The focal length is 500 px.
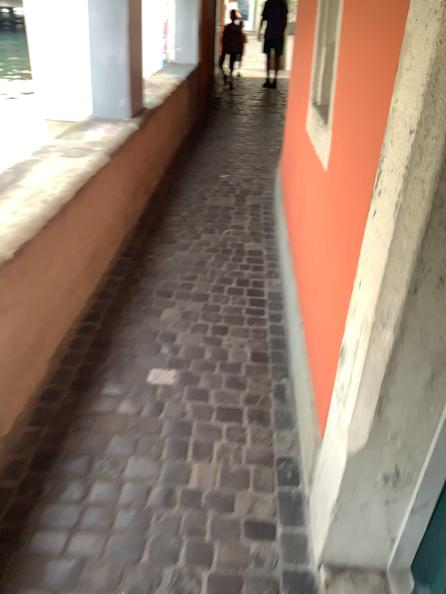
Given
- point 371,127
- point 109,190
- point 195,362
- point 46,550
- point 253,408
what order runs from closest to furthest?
point 371,127 → point 46,550 → point 253,408 → point 195,362 → point 109,190

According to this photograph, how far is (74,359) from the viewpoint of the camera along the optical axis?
7.10 feet

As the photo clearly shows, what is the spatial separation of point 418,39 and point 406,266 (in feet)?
1.29

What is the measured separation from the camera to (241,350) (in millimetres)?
2266

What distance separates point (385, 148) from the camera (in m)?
1.00

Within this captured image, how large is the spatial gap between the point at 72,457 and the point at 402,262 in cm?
131

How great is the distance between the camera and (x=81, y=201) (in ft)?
7.62

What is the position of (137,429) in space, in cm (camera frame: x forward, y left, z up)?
(183, 31, -51)

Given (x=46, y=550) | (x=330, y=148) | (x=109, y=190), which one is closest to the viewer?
(x=46, y=550)

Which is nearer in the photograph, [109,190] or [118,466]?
[118,466]

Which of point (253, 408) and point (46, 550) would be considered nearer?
point (46, 550)

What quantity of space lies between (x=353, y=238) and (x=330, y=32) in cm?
128

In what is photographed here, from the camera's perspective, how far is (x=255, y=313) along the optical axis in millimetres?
2529

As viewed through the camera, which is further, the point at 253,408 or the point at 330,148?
the point at 253,408

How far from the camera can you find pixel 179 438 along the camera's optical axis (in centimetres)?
180

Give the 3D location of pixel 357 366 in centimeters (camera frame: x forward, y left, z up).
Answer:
(110, -30, -17)

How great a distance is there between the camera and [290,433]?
182 cm

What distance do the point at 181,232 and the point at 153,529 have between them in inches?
86.1

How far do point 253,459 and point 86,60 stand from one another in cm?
278

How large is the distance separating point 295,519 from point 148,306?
133cm

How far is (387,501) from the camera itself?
1250 mm

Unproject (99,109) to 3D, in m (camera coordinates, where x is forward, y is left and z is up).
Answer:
(3.42, 0.84, 1.25)

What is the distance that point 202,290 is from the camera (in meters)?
2.70
